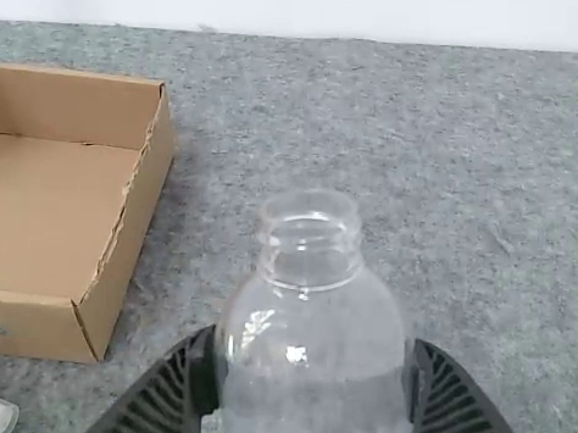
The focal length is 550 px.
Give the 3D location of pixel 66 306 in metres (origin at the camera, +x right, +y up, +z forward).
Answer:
(-0.089, -0.036, 0.227)

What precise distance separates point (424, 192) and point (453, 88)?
0.106 meters

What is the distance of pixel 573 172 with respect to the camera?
0.334 meters

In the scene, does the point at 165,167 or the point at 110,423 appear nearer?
the point at 110,423

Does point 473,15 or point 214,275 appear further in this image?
point 473,15

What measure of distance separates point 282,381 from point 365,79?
1.028ft

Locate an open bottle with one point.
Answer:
(311, 301)

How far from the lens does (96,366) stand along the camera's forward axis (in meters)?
0.258

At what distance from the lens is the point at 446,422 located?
9.6cm

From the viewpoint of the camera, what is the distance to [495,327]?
0.268 m

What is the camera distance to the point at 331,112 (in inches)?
14.64

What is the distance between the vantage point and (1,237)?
12.68 inches

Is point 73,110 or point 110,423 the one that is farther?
point 73,110

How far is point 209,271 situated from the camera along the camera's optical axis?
0.953 ft

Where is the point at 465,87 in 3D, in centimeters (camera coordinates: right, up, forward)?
(12.6, 9.2, 39.0)

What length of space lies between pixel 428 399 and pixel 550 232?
0.774 ft

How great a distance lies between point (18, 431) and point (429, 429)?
0.689ft

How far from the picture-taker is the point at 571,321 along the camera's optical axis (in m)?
0.269
